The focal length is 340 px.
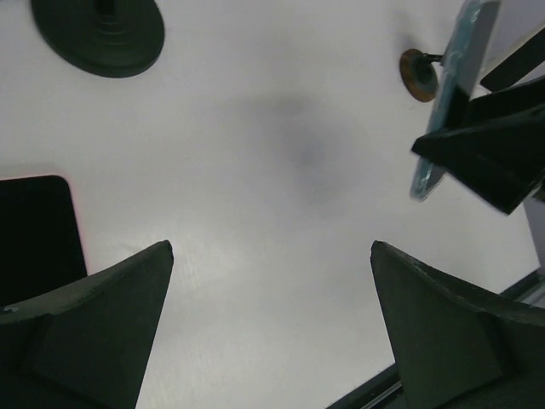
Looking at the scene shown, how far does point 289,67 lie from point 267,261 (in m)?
0.25

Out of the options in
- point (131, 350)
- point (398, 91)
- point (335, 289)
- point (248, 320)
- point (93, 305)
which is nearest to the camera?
point (93, 305)

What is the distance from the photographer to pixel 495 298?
8.4cm

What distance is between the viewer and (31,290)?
0.25 metres

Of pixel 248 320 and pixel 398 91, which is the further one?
pixel 398 91

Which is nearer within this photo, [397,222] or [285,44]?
[285,44]

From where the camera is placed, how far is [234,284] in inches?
13.55

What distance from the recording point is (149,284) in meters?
0.12

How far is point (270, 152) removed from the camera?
390 mm

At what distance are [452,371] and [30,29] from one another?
38.2 cm

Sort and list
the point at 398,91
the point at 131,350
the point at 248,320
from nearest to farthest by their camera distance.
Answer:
the point at 131,350 → the point at 248,320 → the point at 398,91

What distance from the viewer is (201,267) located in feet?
1.08

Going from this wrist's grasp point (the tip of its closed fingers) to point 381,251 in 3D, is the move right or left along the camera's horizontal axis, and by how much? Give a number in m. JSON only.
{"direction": "right", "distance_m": 0.045}

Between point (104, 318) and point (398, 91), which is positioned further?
point (398, 91)

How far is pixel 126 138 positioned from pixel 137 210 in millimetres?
69

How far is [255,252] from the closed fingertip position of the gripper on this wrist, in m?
0.21

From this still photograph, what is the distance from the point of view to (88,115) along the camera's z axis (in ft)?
0.98

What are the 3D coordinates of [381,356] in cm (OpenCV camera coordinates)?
(13.7, 18.8, 42.7)

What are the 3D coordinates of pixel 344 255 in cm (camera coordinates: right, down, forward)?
(8.8, 5.7, 42.2)

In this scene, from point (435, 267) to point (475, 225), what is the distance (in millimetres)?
140

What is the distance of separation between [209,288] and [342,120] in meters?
0.28

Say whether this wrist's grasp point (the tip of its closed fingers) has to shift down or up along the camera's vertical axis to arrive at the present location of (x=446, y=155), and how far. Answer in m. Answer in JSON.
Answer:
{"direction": "up", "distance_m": 0.057}

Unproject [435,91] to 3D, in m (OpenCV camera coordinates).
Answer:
(0.275, -0.201, 0.564)

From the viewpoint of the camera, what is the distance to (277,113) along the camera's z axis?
0.40 meters

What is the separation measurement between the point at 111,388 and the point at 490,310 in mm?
100

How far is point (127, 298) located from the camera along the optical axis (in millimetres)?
104

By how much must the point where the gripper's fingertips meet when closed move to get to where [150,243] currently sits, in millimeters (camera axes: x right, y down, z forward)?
(-114, 14, 160)
